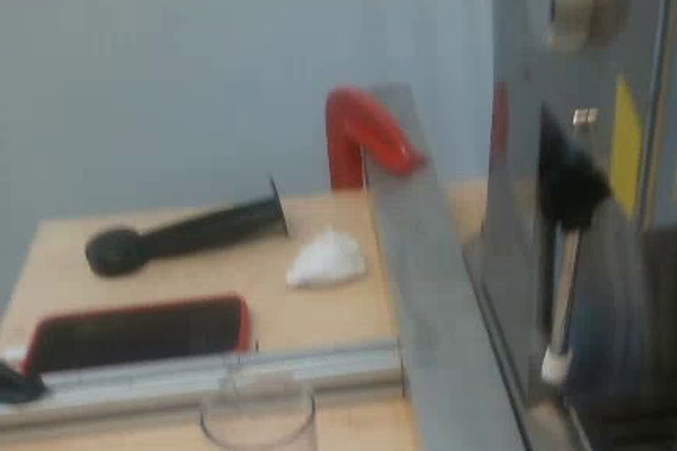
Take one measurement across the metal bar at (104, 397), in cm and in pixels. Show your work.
Real size ≈ 3.4 cm
Edges: (101, 370), (107, 424)
Size in the image = √((107 − 101)² + (424 − 370)²) = 54 px
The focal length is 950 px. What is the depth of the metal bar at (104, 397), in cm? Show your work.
Distance = focal length × real size / size in the image = 950 × 3.4 / 54 = 59.8 cm
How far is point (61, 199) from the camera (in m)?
1.10
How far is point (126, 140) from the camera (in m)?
1.05
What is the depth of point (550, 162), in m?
0.41
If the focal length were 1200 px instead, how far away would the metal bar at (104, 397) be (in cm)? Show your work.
Distance = focal length × real size / size in the image = 1200 × 3.4 / 54 = 75.6 cm
